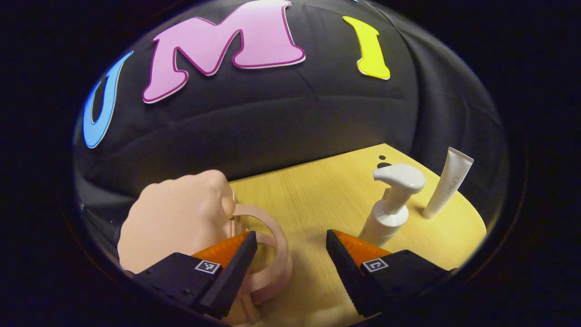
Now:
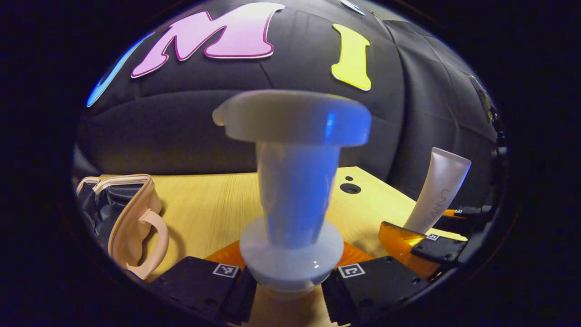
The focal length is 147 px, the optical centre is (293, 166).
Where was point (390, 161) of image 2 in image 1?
[412, 134]
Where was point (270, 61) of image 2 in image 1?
[304, 65]
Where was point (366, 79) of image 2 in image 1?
[385, 69]
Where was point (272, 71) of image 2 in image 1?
[309, 75]
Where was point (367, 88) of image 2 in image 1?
[388, 77]
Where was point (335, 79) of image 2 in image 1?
[362, 74]
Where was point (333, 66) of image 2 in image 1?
[358, 62]
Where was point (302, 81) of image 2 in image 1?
[337, 81]
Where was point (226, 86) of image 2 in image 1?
[271, 95]
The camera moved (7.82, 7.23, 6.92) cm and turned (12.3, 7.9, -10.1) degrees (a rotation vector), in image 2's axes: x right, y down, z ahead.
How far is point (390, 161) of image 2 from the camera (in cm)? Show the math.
Same point in image 1: (412, 134)
Lens distortion: too large to triangulate
Depth ≈ 56.7 cm
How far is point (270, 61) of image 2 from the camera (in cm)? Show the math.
Same point in image 1: (304, 65)
Lens distortion: too large to triangulate
Depth ≈ 24.0 cm
